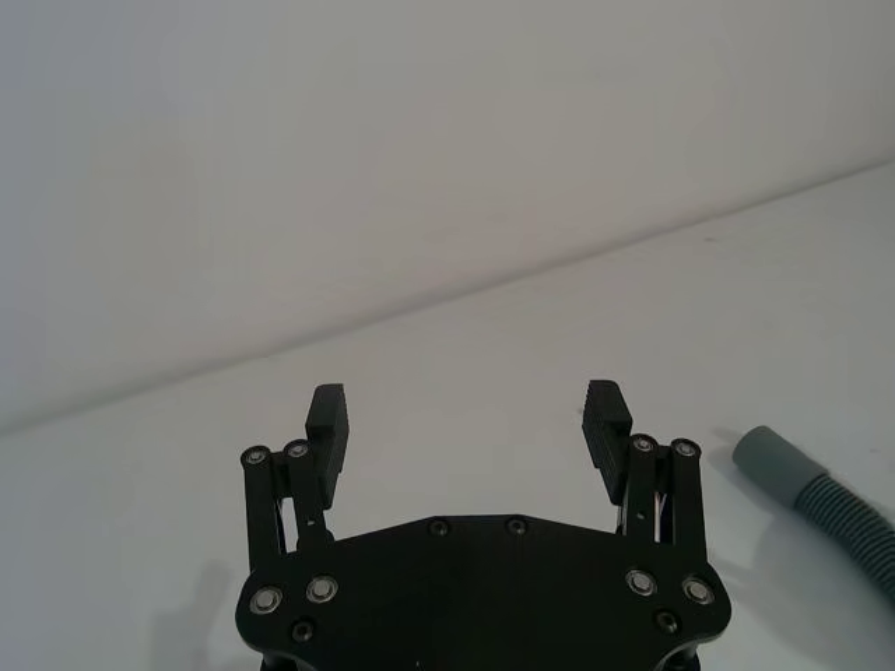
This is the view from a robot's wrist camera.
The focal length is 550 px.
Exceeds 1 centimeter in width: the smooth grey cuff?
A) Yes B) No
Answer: A)
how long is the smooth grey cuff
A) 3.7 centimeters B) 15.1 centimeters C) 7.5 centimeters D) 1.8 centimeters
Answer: A)
